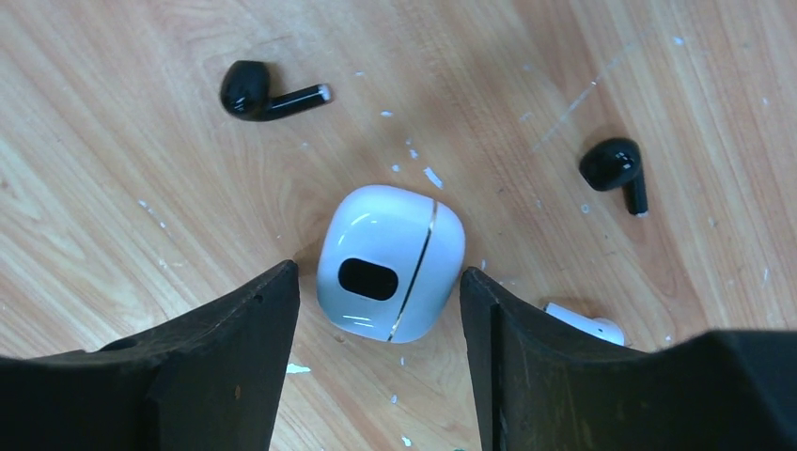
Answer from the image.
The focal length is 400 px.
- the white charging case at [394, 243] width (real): 0.043 m
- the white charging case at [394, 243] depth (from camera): 0.123 m
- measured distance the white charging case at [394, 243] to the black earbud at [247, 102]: 0.061 m
